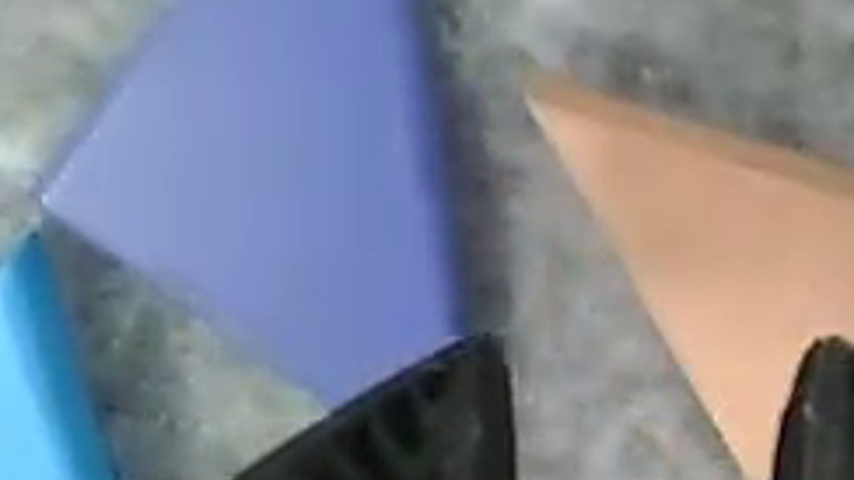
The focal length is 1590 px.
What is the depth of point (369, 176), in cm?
13.7
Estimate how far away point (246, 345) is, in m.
0.142
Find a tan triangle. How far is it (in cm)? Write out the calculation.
Location: (761, 247)
Opposite edges: (639, 289), (844, 168)
Span in pixels = √((844 − 639)² + (289 − 168)²) = 238 px
Physical span ≈ 2.1 cm
Distance = focal length × physical span / span in pixels = 1590 × 2.1 / 238 = 14.0 cm
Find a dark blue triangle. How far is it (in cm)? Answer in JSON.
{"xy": [257, 166], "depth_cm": 13.7}
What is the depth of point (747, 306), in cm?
14.4
